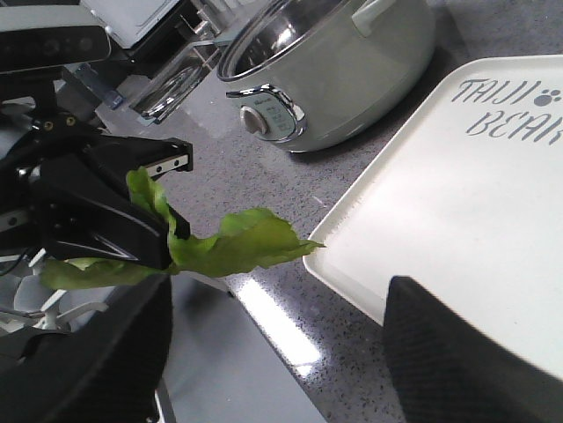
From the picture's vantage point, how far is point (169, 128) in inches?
41.78

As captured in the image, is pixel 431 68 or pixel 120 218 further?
pixel 431 68

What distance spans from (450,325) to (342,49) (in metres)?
0.361

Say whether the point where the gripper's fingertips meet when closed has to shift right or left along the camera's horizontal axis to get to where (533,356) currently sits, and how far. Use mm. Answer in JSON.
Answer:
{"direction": "right", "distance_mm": 135}

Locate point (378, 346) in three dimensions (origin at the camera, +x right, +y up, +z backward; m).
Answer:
(0.067, -0.102, -0.303)

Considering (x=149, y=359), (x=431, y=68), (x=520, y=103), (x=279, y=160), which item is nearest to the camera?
(x=149, y=359)

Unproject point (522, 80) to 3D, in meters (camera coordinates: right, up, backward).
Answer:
(0.214, 0.106, -0.394)

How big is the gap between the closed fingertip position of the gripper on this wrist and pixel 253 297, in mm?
310

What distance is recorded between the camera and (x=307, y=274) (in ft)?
1.304

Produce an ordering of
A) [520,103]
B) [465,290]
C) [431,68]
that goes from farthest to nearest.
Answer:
[431,68], [520,103], [465,290]

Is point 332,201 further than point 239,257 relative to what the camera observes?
Yes

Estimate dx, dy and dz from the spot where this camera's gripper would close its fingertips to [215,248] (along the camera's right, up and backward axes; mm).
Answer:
(-31, 7, -80)

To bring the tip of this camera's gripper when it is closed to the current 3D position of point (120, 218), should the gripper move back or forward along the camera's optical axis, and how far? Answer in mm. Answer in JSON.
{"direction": "forward", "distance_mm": 81}

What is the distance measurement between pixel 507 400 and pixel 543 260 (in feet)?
0.787

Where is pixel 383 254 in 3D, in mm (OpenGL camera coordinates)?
(81, -44, -351)

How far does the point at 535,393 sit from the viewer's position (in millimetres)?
67

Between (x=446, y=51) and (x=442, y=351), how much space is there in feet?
1.629

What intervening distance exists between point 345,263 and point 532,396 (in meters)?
0.304

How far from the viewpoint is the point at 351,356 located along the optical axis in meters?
0.312

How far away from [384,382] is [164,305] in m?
0.221

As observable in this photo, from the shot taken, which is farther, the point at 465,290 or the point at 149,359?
the point at 465,290

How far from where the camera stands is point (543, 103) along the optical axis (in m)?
0.360

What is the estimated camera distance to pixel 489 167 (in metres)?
0.348

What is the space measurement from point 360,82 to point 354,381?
0.273m

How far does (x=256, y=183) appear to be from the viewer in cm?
58.2

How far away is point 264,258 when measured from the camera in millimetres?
213

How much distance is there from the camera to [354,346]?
31.6 cm
